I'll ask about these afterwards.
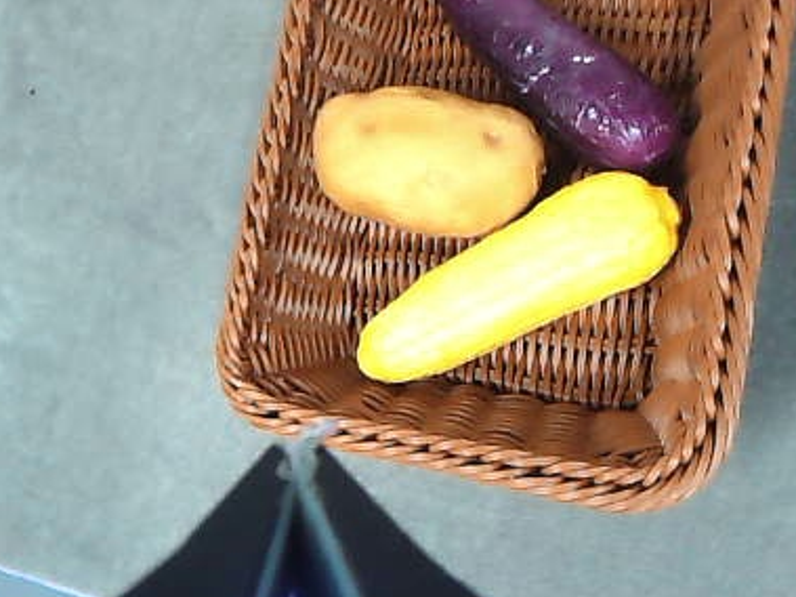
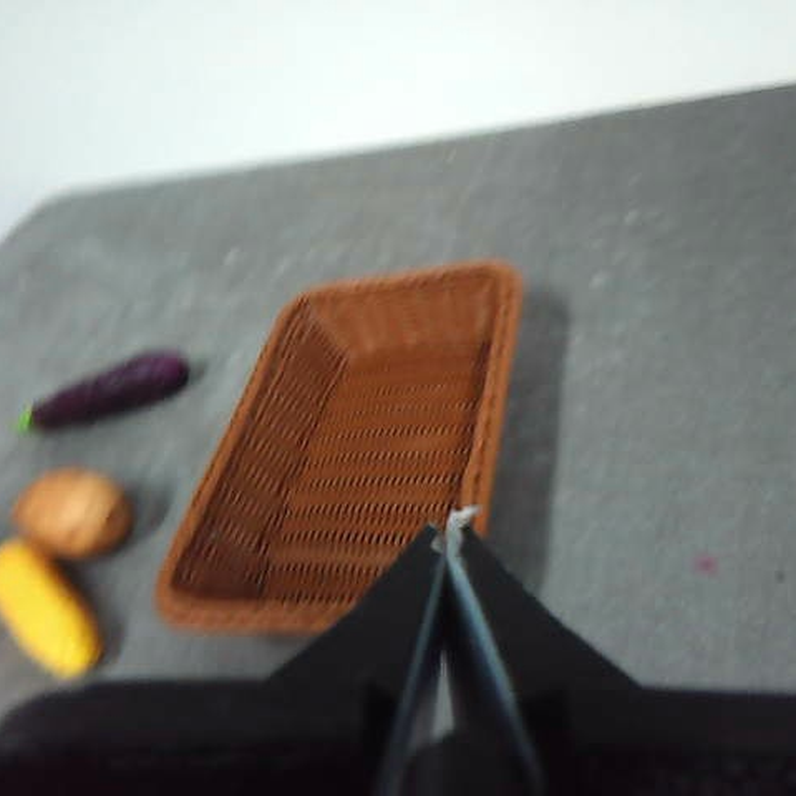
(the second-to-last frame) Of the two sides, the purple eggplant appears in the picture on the right.
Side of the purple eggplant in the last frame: left.
